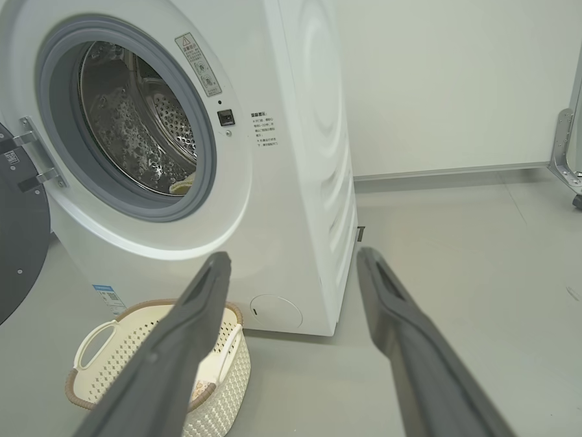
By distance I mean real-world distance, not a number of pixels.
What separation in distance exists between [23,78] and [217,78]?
349 mm

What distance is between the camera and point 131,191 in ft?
2.076

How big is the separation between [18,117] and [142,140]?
0.240 m

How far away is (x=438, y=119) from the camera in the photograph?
0.963 m

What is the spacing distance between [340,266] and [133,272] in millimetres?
443

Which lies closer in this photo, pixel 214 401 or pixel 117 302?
pixel 214 401

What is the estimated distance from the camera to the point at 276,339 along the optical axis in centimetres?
68.6

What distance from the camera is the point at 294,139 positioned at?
426 millimetres

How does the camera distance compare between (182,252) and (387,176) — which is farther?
(387,176)

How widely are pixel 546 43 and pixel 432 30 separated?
0.296 metres

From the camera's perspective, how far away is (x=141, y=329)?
657 millimetres

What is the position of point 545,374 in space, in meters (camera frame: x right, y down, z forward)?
(0.419, 0.256, 0.507)

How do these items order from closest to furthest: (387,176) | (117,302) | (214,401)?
(214,401), (117,302), (387,176)

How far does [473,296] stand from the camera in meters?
0.677

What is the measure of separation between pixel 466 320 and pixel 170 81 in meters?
0.674

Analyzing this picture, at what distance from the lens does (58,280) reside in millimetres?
1099

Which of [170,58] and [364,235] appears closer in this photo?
[170,58]

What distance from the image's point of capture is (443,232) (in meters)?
0.887

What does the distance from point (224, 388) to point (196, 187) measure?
317mm

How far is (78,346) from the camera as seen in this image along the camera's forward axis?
2.621 ft

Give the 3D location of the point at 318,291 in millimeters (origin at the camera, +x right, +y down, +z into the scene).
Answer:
(50, 129, 564)

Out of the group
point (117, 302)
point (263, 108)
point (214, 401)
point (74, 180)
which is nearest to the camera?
point (263, 108)

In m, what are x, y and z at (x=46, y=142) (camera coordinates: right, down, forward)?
(-0.441, -0.137, 0.572)
